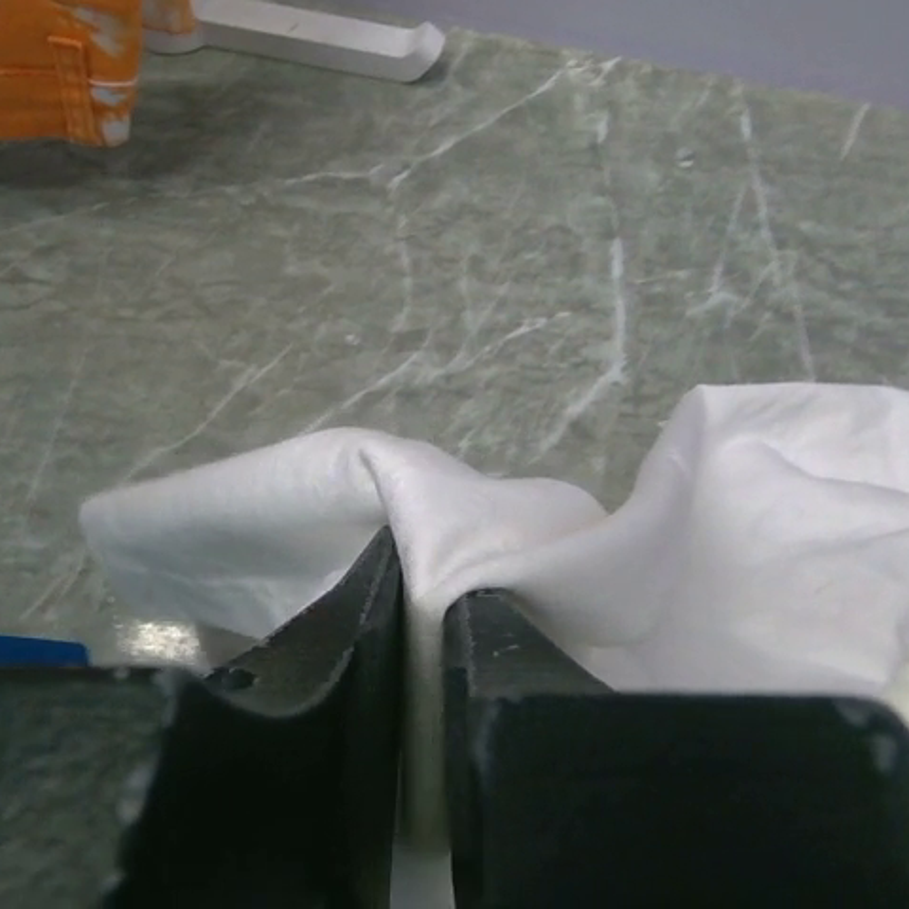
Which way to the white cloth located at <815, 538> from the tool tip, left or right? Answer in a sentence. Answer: Compared with the jaws, the white cloth located at <815, 538> is off to the right.
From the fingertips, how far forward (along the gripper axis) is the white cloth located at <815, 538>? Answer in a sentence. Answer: The gripper's remaining advance to be level with the white cloth located at <815, 538> is 3.9in.
